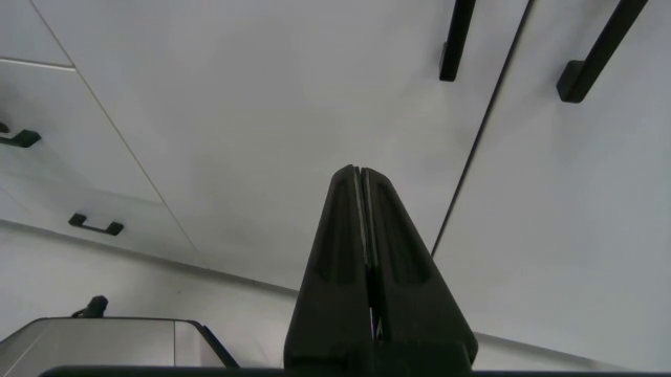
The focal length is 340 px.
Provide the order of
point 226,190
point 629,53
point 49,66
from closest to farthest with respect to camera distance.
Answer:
point 629,53 → point 49,66 → point 226,190

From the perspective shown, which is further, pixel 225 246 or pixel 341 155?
pixel 225 246

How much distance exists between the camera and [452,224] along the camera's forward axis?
1.387ft

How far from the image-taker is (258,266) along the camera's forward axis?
2.121ft

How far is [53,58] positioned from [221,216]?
0.271 metres

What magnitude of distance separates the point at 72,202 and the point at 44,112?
23.7 centimetres

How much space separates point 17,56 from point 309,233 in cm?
38.6

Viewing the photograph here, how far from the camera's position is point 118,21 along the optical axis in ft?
0.965

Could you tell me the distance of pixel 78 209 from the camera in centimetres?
61.1

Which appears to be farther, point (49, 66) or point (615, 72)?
point (49, 66)

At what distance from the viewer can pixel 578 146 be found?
0.982 ft

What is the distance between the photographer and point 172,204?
20.57 inches

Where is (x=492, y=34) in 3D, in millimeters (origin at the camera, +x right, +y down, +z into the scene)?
(114, -114, 248)

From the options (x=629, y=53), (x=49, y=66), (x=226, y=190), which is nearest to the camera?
(x=629, y=53)

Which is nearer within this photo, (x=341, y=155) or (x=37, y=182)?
(x=341, y=155)

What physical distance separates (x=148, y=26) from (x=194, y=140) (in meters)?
0.134

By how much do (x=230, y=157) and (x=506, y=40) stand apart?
0.999 feet

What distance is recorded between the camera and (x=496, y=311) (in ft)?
1.866

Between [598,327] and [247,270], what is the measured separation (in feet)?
1.961

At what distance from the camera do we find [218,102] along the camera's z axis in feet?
1.130

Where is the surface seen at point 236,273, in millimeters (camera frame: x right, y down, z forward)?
(-202, 169, 701)

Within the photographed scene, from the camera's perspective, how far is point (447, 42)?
24.1 cm

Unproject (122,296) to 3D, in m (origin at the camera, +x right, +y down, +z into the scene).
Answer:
(-0.469, 0.233, 0.751)
